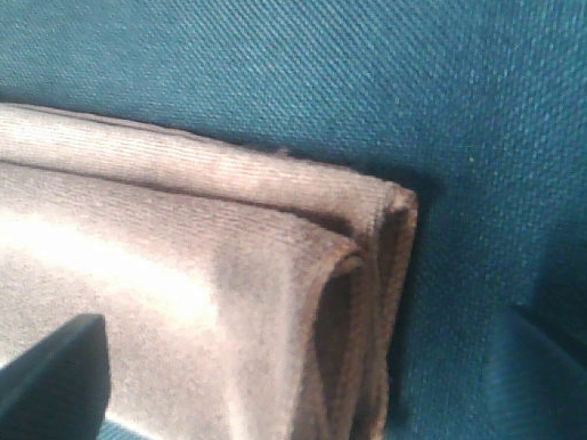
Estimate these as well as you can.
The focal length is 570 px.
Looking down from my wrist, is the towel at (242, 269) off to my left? yes
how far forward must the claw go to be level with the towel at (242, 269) 1.6 centimetres.
